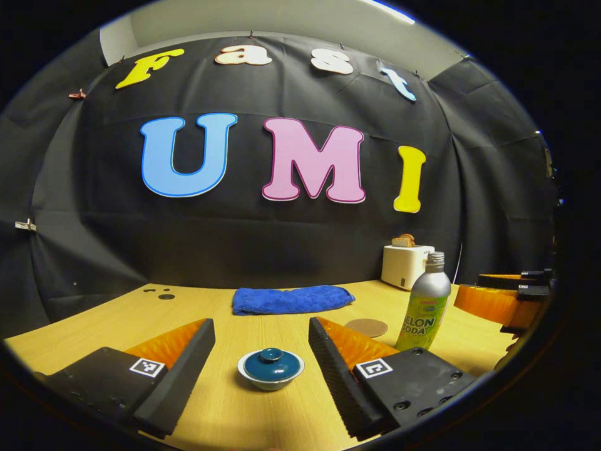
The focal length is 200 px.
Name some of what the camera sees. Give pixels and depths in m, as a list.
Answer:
- blue towel [292, 299]: 0.521 m
- teacup lid [270, 364]: 0.170 m

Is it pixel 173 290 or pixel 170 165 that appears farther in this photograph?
pixel 173 290

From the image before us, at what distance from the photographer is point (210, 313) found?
423mm

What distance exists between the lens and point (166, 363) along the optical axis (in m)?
0.060

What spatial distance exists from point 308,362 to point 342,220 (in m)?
0.534

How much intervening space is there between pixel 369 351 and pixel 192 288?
696mm

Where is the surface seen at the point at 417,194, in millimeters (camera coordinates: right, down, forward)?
(513, -151, 756)

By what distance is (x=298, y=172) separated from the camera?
0.629m

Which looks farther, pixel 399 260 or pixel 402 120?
pixel 402 120

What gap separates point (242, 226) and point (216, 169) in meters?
0.221

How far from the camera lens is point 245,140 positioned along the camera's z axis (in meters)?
0.577

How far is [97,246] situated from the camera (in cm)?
43.0

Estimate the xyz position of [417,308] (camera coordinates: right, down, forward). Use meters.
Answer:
(0.155, 0.114, 0.204)

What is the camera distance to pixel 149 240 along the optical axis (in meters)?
0.529

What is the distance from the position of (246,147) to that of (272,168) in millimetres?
114

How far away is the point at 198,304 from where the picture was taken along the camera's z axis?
1.557 ft

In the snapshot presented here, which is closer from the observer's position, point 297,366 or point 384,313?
point 297,366

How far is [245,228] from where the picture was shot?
0.614 m
